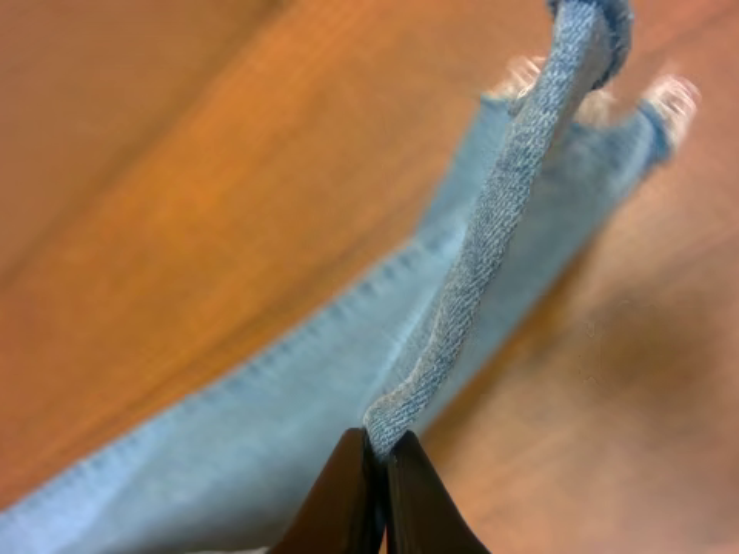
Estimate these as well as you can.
Q1. Tell me how much more distant point column 130, row 279 is than point column 300, row 373. In inches, please.
A1. By about 2.8 inches.

Q2. the depth at point column 127, row 80, in inches?
A2. Depth: 12.5 inches.

Q3. Is it point column 143, row 263 or point column 676, row 322 that's closer to the camera?
A3. Point column 676, row 322 is closer.

Q4. Point column 367, row 457 is how far from the camera, in inches?
A4. That's 3.3 inches.

Q5. Not the pixel distance, the real one: how far is point column 143, row 263 from point column 130, row 279, in inches?
A5. roughly 0.7 inches

